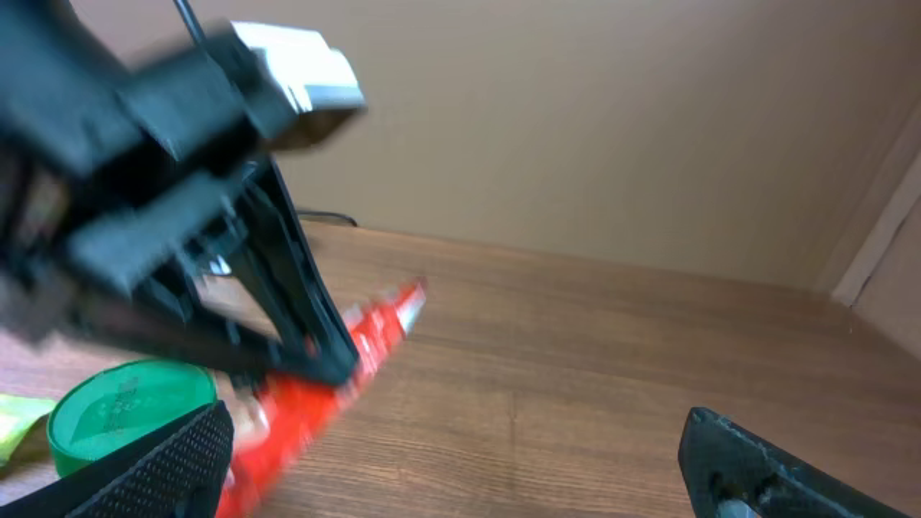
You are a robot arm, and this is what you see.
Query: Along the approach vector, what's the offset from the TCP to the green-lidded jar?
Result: Roughly 10 cm.
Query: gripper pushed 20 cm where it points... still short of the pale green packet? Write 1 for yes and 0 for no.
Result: 0
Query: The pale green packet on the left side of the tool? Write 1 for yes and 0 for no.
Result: 1
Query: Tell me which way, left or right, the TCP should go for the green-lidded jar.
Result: Looks like left.
